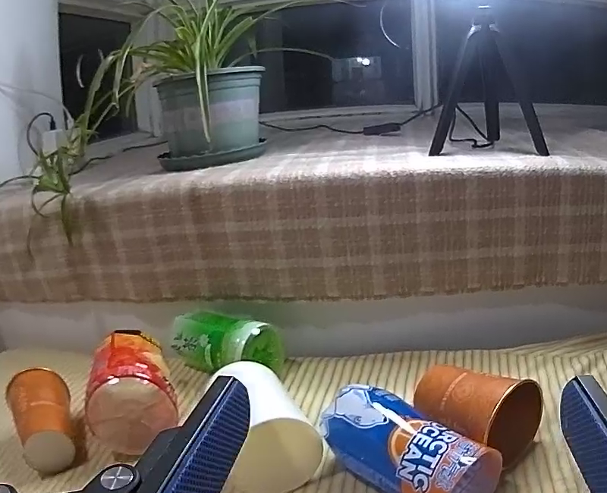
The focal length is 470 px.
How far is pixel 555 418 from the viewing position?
330mm

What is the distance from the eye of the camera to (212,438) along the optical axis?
0.098m

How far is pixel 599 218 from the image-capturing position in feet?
1.342

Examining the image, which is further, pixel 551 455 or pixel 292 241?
pixel 292 241

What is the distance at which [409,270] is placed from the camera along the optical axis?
46.8 cm

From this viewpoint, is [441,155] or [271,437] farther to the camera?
[441,155]

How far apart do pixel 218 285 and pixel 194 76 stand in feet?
0.821

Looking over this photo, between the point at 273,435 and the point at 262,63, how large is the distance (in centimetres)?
112.6

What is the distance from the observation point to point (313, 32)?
1.169 metres

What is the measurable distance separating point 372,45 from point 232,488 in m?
1.107

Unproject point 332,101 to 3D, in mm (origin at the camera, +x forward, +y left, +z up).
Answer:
(1230, -69, 394)

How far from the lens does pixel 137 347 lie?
0.410 meters

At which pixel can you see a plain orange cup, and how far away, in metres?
(479, 408), 0.297 metres

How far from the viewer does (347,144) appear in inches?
23.83

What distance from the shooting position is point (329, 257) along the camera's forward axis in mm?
479

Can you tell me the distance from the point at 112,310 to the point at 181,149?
0.221m

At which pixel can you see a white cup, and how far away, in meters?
[275,438], 0.307 meters

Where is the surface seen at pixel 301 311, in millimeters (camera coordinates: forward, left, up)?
(510, 3, -71)

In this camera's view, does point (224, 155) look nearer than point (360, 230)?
No

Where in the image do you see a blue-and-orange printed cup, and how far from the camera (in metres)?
[415,461], 0.265 metres
